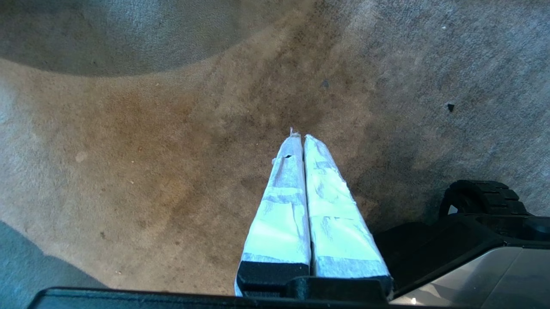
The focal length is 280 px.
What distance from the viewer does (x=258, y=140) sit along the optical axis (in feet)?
1.765

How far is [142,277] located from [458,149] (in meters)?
0.732

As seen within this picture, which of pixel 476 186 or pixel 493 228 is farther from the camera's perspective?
pixel 476 186

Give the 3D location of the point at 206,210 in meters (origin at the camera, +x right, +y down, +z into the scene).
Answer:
(-0.144, 0.107, 0.587)

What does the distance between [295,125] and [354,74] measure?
0.139 metres

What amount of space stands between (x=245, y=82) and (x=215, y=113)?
82mm

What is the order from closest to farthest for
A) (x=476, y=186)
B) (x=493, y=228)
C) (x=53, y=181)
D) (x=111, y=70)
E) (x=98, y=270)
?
1. (x=493, y=228)
2. (x=476, y=186)
3. (x=111, y=70)
4. (x=53, y=181)
5. (x=98, y=270)

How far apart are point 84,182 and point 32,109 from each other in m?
0.169

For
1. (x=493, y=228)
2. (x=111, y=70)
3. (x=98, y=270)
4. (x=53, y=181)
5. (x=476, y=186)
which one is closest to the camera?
(x=493, y=228)

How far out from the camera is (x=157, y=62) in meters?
0.504

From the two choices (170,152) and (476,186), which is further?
(170,152)

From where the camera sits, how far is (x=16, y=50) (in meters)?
0.511

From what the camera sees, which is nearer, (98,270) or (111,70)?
(111,70)

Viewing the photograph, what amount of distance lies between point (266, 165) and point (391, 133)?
0.248m

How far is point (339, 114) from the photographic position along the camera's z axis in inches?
20.42

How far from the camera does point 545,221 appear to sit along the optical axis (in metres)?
0.340

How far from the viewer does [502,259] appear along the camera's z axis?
0.299 metres

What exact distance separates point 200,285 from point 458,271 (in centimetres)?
53.6

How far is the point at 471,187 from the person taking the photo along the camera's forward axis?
0.471 m

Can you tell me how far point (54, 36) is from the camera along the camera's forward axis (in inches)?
19.73

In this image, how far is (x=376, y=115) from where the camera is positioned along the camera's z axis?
0.516 m

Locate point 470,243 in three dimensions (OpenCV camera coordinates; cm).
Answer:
(22.4, 9.5, 31.6)

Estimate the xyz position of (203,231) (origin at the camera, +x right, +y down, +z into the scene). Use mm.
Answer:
(-153, 155, 603)
